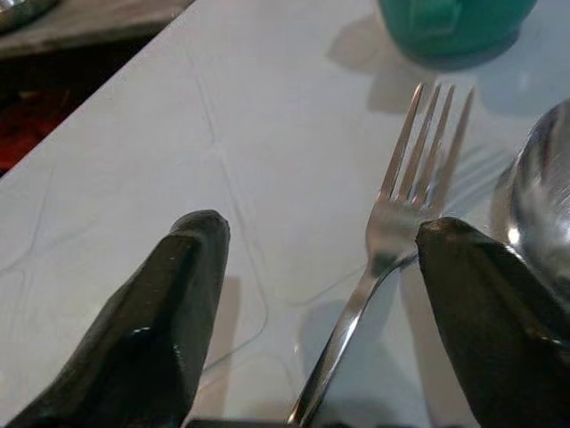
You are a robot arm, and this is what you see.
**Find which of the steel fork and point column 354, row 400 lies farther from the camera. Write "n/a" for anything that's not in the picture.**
The steel fork

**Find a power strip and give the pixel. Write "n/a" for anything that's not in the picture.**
n/a

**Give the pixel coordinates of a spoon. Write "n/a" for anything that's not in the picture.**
column 539, row 187

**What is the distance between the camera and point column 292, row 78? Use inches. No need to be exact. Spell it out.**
Nine inches

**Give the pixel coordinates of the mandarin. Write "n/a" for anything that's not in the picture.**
n/a

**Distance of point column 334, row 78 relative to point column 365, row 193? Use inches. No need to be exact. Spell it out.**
Four inches

